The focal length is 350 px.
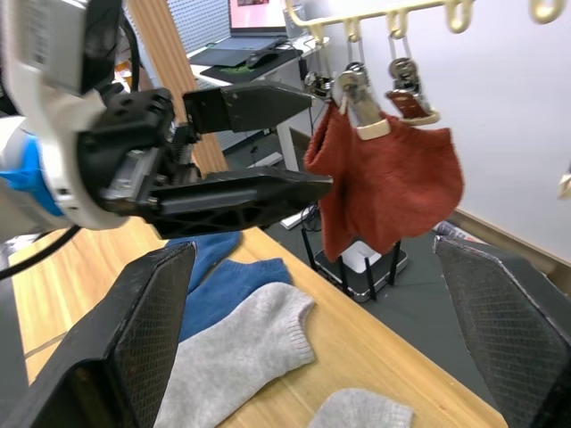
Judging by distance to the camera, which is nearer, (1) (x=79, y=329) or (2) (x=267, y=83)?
(1) (x=79, y=329)

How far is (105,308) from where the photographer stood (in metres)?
0.067

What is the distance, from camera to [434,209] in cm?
24.5

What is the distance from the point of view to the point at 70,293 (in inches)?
17.29

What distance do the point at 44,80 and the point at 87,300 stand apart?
1.210 feet

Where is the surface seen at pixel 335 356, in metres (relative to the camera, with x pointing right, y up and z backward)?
(0.045, -0.127, -0.310)

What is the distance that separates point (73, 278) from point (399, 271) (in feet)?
2.915

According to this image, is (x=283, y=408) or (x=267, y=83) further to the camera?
(x=283, y=408)

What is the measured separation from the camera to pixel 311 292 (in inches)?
14.28

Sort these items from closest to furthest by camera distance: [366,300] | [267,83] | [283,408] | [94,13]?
[94,13] → [267,83] → [283,408] → [366,300]

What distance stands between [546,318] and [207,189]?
11.6 cm

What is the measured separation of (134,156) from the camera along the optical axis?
5.89 inches

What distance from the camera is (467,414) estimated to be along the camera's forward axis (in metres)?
0.259

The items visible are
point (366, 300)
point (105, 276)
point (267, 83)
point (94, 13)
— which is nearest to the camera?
point (94, 13)

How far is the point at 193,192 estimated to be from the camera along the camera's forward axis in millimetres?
142

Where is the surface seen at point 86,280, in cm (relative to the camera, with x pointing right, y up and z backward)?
(-26.0, -8.8, -45.2)

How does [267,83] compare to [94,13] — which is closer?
[94,13]

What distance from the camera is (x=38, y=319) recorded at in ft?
1.358

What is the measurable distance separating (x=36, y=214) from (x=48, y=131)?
0.053 m

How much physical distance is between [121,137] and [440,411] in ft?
0.939

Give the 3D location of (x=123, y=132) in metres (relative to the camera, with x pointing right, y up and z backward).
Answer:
(-0.068, 0.034, -0.147)

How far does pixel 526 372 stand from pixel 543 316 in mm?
13

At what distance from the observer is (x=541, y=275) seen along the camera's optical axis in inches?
2.80
